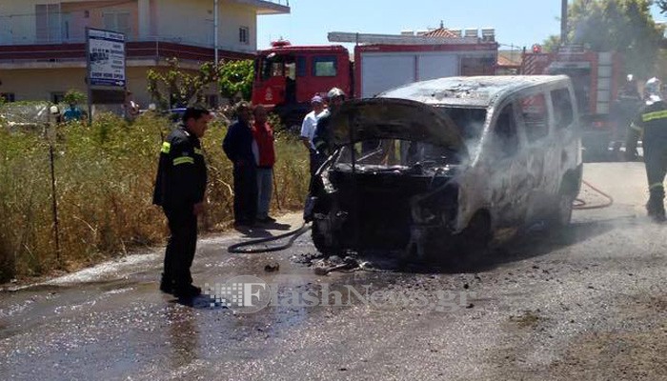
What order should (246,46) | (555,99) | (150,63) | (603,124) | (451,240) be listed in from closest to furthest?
1. (451,240)
2. (555,99)
3. (603,124)
4. (150,63)
5. (246,46)

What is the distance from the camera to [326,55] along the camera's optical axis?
24.1 meters

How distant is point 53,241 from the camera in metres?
8.86

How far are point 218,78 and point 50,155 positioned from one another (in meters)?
24.1

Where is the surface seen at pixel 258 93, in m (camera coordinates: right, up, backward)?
(-2.10, 2.71, -23.83)

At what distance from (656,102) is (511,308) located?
19.2 feet

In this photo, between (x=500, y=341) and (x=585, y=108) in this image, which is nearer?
(x=500, y=341)

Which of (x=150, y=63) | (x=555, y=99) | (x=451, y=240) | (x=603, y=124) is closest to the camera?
(x=451, y=240)

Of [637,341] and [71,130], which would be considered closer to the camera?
[637,341]

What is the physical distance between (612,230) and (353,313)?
4.89 m

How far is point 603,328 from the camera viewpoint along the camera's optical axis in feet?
19.7

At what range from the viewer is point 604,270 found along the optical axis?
7.91 metres

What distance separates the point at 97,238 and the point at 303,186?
185 inches

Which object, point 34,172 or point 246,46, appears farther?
point 246,46

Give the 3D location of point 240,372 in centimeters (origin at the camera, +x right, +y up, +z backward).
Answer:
(-58, -114, -532)

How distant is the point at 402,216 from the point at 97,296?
3.02 meters

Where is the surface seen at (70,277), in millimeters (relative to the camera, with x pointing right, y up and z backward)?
(-2582, -854, -8336)

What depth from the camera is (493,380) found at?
504cm

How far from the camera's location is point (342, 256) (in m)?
8.52

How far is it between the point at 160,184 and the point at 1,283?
6.39 feet

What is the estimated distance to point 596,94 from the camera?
23.0 meters

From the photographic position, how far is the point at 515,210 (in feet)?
29.8

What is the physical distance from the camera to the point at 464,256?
329 inches
